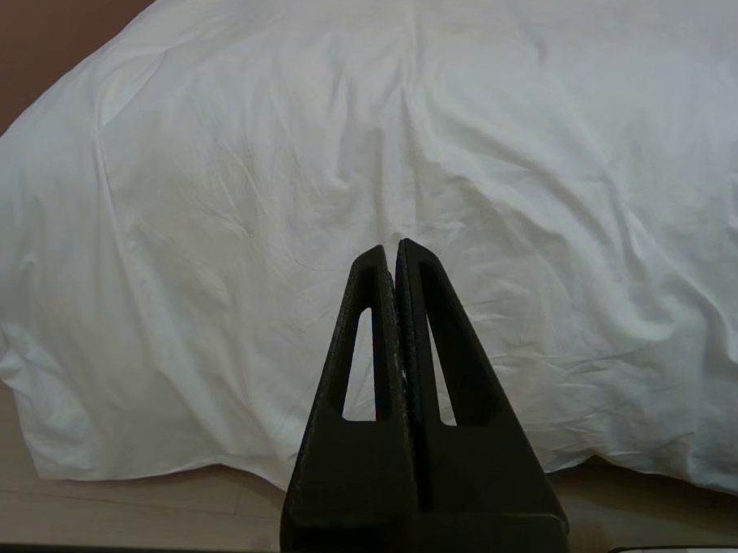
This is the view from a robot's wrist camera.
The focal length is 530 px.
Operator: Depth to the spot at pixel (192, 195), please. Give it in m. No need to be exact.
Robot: about 0.51 m
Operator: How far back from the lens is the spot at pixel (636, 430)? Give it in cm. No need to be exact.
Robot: about 52 cm
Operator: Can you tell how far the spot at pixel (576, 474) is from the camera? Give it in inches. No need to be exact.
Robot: about 29 in
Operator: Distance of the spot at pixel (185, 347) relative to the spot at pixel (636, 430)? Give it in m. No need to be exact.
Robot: about 0.47 m
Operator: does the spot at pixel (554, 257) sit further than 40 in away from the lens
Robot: no
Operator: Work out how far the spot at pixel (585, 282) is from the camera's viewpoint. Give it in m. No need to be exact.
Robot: about 0.45 m
